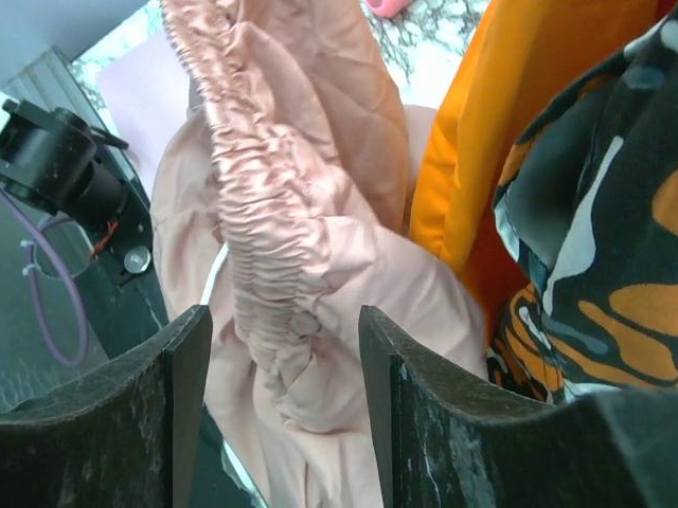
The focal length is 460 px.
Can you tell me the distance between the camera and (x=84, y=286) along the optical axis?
1.537 feet

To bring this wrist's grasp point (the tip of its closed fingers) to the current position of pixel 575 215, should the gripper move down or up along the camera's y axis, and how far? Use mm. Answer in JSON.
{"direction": "up", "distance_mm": 29}

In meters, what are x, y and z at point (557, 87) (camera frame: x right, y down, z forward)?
(0.063, -0.048, 0.137)

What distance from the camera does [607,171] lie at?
0.103 metres

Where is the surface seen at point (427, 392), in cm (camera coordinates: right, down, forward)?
(1.5, 2.3, 7.8)

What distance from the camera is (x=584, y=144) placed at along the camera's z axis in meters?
0.124

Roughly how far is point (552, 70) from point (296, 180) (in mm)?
90

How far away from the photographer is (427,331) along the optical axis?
21.0 cm

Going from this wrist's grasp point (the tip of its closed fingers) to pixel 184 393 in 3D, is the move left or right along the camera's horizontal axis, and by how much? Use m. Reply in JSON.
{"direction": "left", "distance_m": 0.020}

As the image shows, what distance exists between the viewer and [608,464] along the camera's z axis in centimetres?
3.4

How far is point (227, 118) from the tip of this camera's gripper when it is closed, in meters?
0.075

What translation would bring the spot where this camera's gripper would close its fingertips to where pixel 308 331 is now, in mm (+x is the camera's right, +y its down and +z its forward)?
(4, 13, 47)

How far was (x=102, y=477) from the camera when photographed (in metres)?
0.064

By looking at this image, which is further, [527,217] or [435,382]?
[527,217]

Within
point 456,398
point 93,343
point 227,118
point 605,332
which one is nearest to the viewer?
point 456,398

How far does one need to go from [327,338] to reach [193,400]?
0.090 m

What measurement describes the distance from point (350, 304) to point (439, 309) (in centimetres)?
4.9

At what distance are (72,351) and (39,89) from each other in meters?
0.375

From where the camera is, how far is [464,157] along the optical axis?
171 mm

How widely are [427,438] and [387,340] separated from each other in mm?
43

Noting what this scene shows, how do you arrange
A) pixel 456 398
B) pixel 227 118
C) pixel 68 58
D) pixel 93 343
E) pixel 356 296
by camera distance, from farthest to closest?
1. pixel 68 58
2. pixel 93 343
3. pixel 356 296
4. pixel 227 118
5. pixel 456 398

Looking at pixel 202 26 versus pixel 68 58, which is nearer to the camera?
pixel 202 26

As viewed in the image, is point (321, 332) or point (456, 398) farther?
point (321, 332)

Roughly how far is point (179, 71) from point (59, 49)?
0.703ft

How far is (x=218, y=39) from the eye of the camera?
169 millimetres

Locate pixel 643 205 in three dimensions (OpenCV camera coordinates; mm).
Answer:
(60, -9, 95)

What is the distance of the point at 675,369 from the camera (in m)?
0.137
